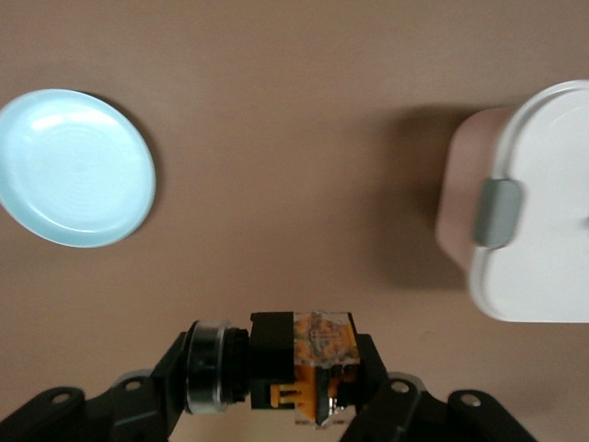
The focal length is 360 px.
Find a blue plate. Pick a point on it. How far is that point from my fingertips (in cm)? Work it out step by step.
Where the fingertips would meet: at (275, 359), depth: about 16.4 cm
Blue plate: at (78, 174), depth: about 42.7 cm
Forward = object depth - fingertip depth = 42.7 - 16.4 = 26.3 cm
Right of the fingertips: about -25.3 cm
Down from the fingertips: about -12.3 cm
Distance = sqrt(forward^2 + right^2 + down^2) = sqrt(26.3^2 + (-25.3)^2 + (-12.3)^2) = 38.5 cm
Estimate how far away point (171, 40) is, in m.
0.396
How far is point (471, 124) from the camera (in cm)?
41.1
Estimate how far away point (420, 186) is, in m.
0.473
